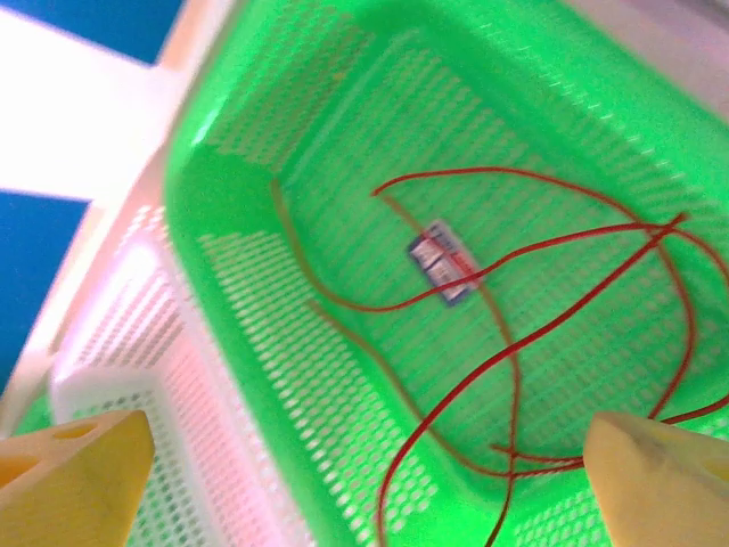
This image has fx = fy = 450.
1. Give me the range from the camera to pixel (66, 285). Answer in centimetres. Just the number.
41.2
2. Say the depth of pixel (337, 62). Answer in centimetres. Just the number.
33.2
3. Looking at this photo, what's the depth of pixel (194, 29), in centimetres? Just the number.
29.8
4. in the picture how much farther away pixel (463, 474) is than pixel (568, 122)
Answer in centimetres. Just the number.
6.1
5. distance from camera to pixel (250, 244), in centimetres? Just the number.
36.2
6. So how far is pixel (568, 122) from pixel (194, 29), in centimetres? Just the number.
24.5
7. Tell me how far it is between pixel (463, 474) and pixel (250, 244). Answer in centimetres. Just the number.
23.2
